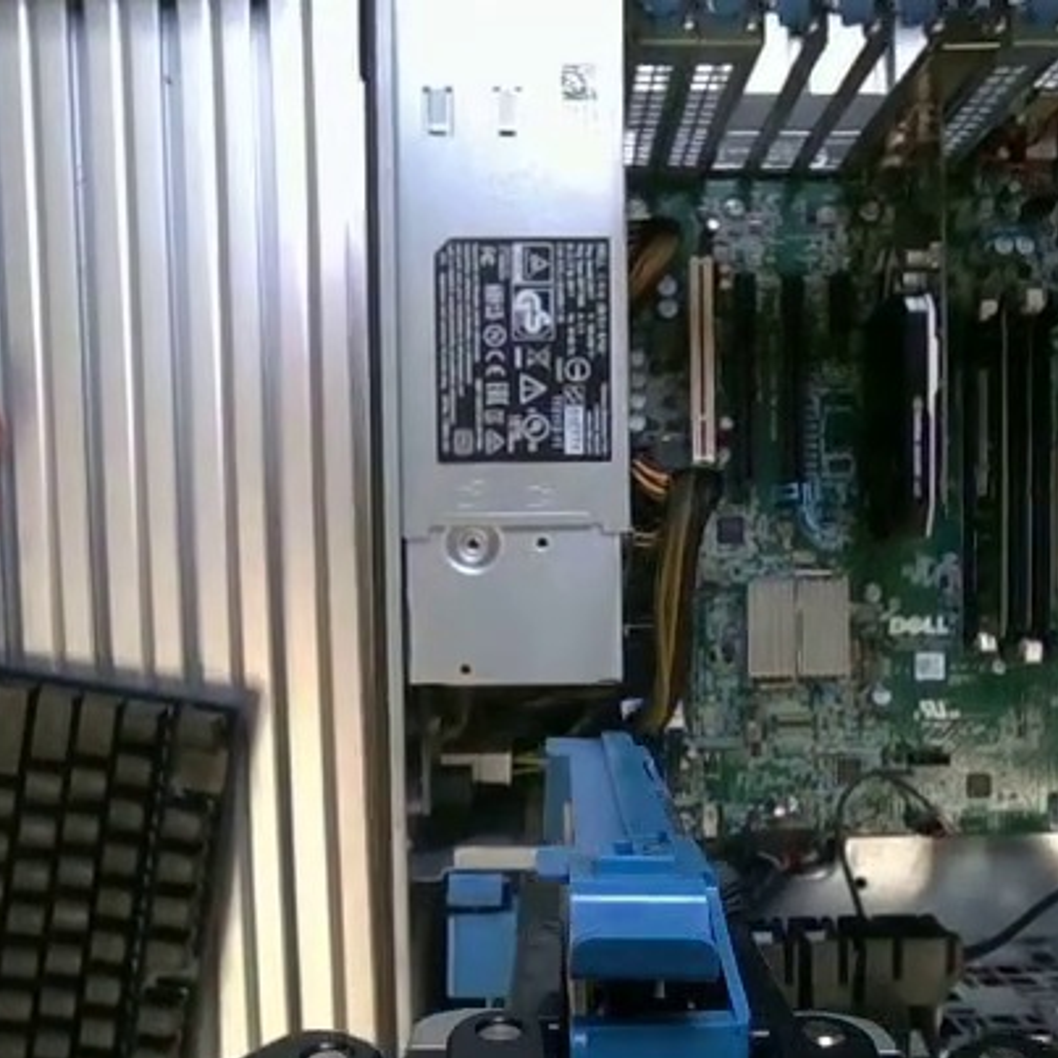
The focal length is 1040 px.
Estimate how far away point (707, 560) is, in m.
0.45
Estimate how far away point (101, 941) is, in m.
0.44
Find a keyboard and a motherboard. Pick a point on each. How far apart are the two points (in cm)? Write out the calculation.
Keyboard: at (77, 825), depth ≈ 43.7 cm
Motherboard: at (1006, 413), depth ≈ 44.2 cm
Gap across the image ≈ 43.5 cm
Depth gap = 44.2 − 43.7 = 0.5 cm
Total distance = √(gap across the image² + depth gap²) = √(43.5² + 0.5²) = 43.5 cm
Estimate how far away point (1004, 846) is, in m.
0.47
